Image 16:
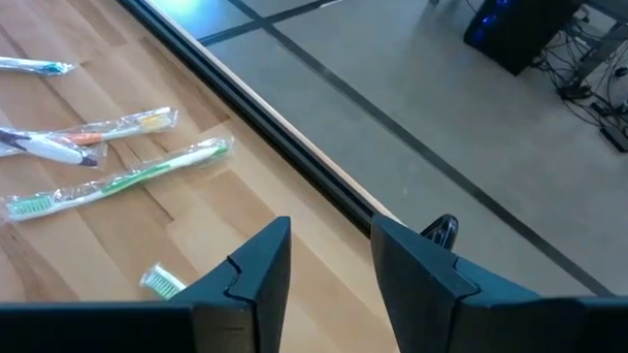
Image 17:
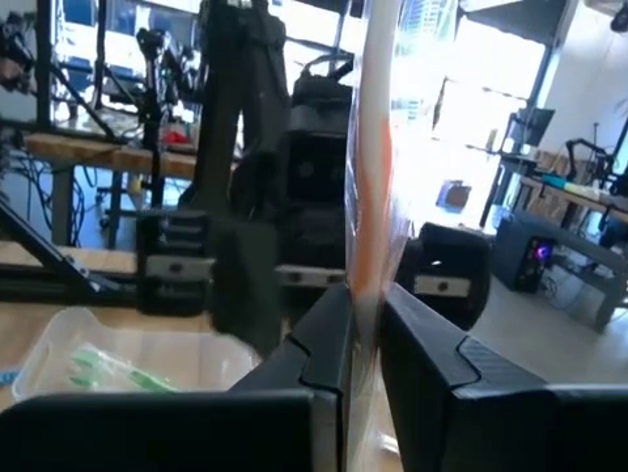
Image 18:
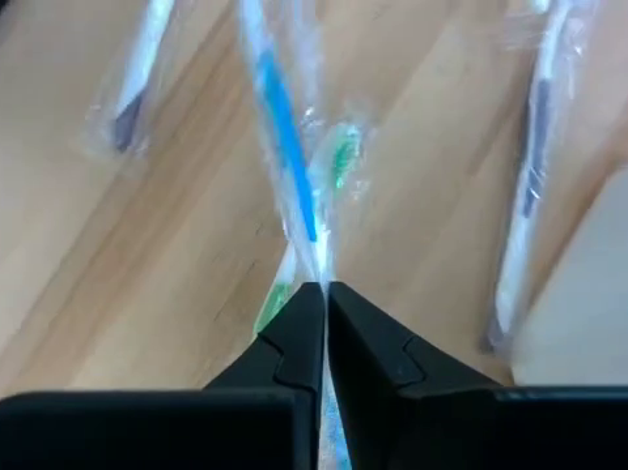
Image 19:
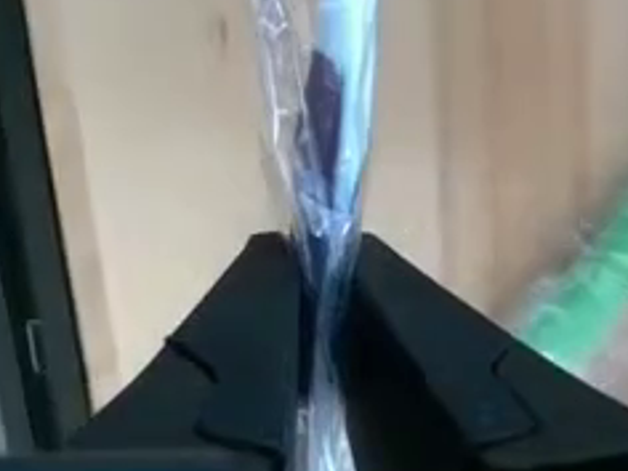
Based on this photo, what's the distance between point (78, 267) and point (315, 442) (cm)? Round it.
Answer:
approx. 8 centimetres
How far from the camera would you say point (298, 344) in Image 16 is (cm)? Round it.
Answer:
approx. 26 centimetres
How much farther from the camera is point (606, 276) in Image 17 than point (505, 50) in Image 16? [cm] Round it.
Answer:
76 centimetres
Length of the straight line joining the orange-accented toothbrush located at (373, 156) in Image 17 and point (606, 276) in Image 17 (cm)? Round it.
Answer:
approx. 360 centimetres
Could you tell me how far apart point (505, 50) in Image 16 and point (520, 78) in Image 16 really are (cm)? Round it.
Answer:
approx. 21 centimetres
